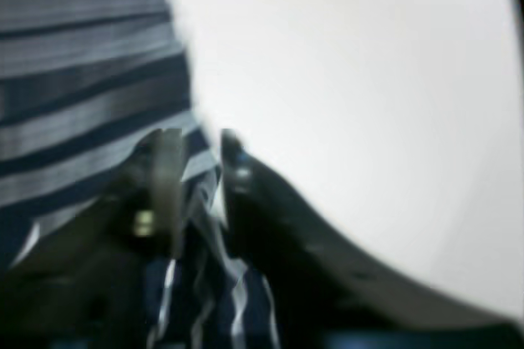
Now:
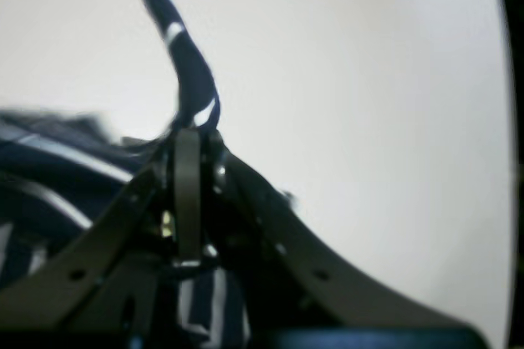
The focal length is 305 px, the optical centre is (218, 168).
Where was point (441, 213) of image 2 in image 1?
[449, 128]
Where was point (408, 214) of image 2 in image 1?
[411, 134]
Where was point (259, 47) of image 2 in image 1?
out of view
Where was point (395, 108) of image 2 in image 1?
[385, 3]
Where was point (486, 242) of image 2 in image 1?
[501, 155]
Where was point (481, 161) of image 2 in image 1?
[490, 60]
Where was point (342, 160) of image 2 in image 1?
[325, 77]
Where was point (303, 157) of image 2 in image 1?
[274, 79]
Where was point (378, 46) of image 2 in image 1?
out of view
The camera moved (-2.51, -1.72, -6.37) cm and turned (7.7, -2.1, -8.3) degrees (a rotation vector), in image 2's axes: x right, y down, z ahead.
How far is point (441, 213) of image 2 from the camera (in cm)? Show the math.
Same point in image 1: (449, 128)
Lens distortion: small
With the camera's turn undone = (449, 128) rotated by (-7.7, 2.1, 8.3) degrees = (467, 204)
Shift in x = 467 - 441 = 26 px
Pixels from centre = 467 - 218 = 249 px
Depth = (focal length · move right - pixels from centre · move ahead) / shift = (305 · (-2.51) - 249 · (-6.37)) / 26 = (-765.55 - (-1586.13)) / 26 = 820.58 / 26 = 31.6 cm
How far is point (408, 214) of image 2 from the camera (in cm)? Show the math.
Same point in image 1: (411, 134)
Lens distortion: small
With the camera's turn undone = (411, 134) rotated by (-7.7, 2.1, 8.3) degrees = (427, 204)
Shift in x = 427 - 408 = 19 px
Pixels from centre = 427 - 218 = 209 px
Depth = (focal length · move right - pixels from centre · move ahead) / shift = (305 · (-2.51) - 209 · (-6.37)) / 19 = (-765.55 - (-1331.33)) / 19 = 565.78 / 19 = 29.8 cm
